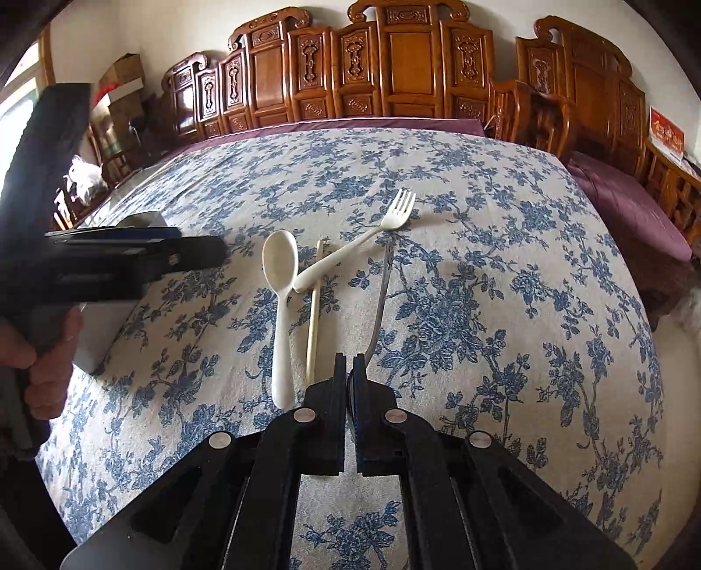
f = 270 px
Find the distance between the metal fork at column 384, row 290 and the surface at column 454, row 374. Use inches. Number only.
=> 3.3
Depth of the metal fork at column 384, row 290 from the viewer (inches)? Number only.
=> 8.2
What is the depth value of the surface at column 327, row 502 (inches)? Number only.
=> 4.6
